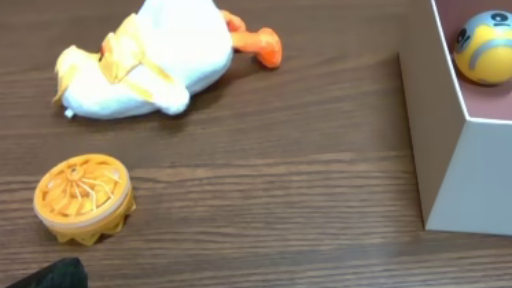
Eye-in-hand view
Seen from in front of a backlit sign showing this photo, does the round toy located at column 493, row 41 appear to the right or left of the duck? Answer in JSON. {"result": "right"}
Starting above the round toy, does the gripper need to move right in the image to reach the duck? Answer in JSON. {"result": "no"}
